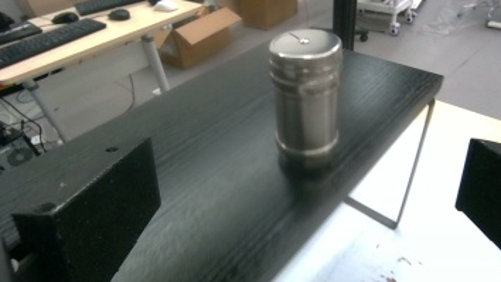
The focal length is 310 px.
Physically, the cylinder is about 8 cm in length.
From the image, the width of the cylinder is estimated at 4 cm.
